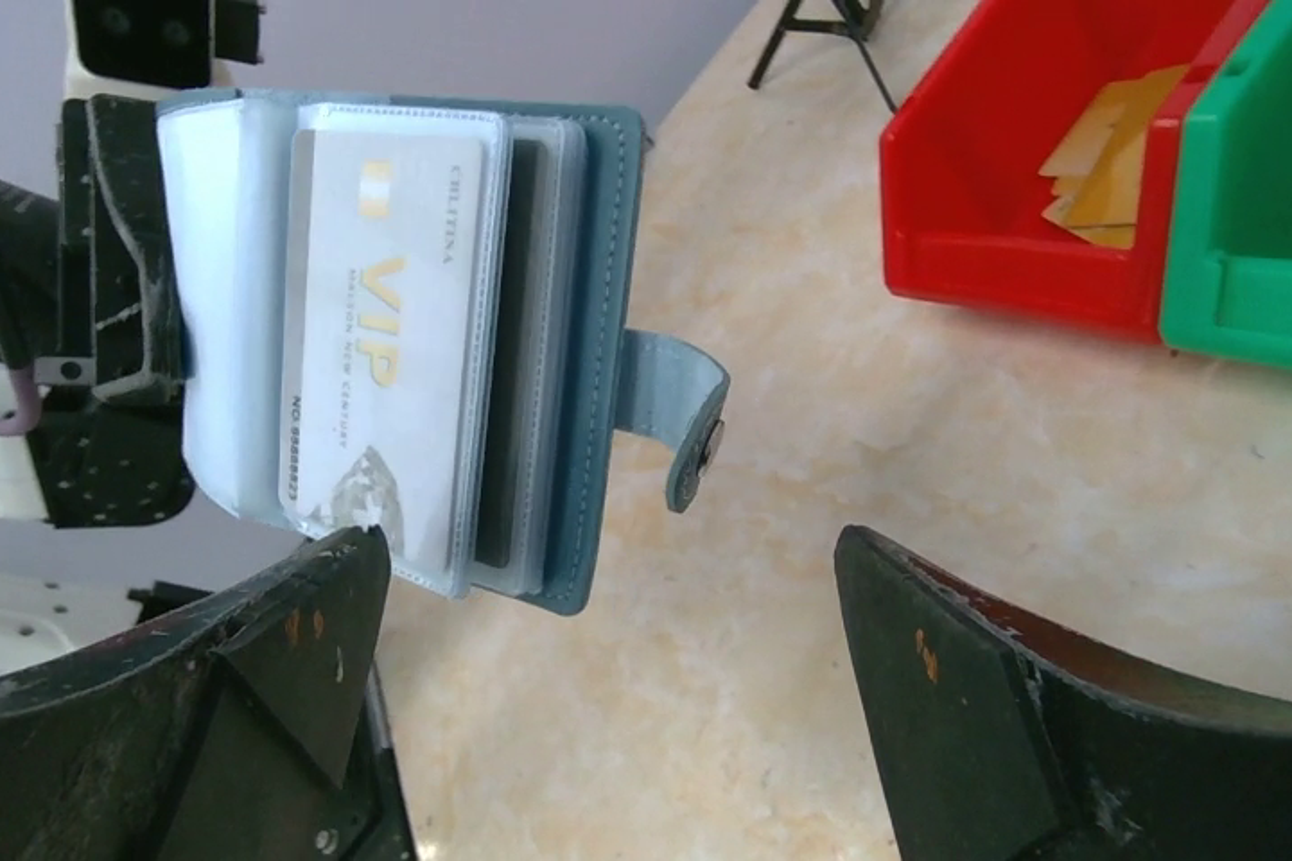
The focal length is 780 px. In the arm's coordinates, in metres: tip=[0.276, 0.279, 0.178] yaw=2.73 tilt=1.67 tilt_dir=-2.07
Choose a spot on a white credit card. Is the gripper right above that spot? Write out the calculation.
White credit card: at (386, 187)
Where the gripper would land: (971, 809)
Offset right in the image ≈ -0.003 m
Offset up in the image ≈ 0.053 m
Image right, in the arm's axes = (cos(yaw), sin(yaw)) = (cos(2.73), sin(2.73)) = (-0.916, 0.400)
Image up, in the arm's axes = (-sin(yaw), cos(yaw)) = (-0.400, -0.916)
Move = offset right · image right + offset up · image up = -0.003 · (-0.916, 0.400) + 0.053 · (-0.400, -0.916) = (-0.018, -0.050) m
Target = tip + move = (0.276, 0.279) + (-0.018, -0.050) = (0.258, 0.229) m
Length of the move = √((-0.018)² + (-0.050)²) = 0.053 m
Lined up (within 0.02 m)? 0.053 ≥ 0.02, so no
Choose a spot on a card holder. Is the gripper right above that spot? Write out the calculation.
Card holder: at (639, 384)
Where the gripper would land: (971, 809)
Offset right in the image ≈ 0.017 m (as if seen from straight overhead; perspective puts the point's pixel left of the landing spot)
Offset up in the image ≈ 0.025 m
Image right, in the arm's axes = (cos(yaw), sin(yaw)) = (cos(2.73), sin(2.73)) = (-0.916, 0.400)
Image up, in the arm's axes = (-sin(yaw), cos(yaw)) = (-0.400, -0.916)
Move = offset right · image right + offset up · image up = 0.017 · (-0.916, 0.400) + 0.025 · (-0.400, -0.916) = (-0.026, -0.016) m
Target = tip + move = (0.276, 0.279) + (-0.026, -0.016) = (0.250, 0.263) m
Length of the move = √((-0.026)² + (-0.016)²) = 0.031 m
Lined up (within 0.02 m)? 0.031 ≥ 0.02, so no
